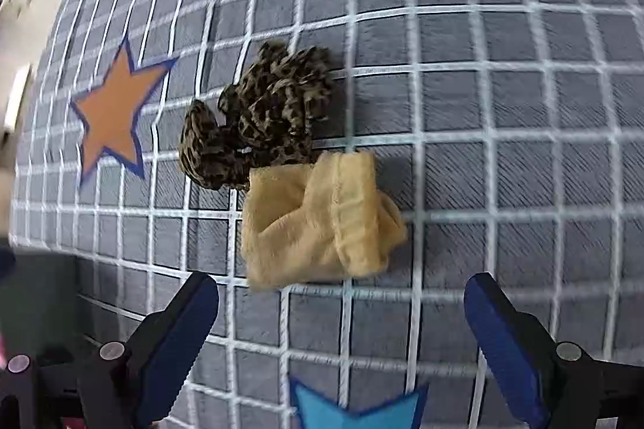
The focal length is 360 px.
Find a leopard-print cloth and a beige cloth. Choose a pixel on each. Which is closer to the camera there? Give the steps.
Leopard-print cloth: at (272, 110), depth ≈ 19.6 cm
Beige cloth: at (322, 221), depth ≈ 17.3 cm
Depths: 17.3 < 19.6
Answer: beige cloth
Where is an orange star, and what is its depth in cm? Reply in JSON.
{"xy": [109, 110], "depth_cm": 29.7}
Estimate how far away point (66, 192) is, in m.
0.306
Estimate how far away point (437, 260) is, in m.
0.191
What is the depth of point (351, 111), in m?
0.218
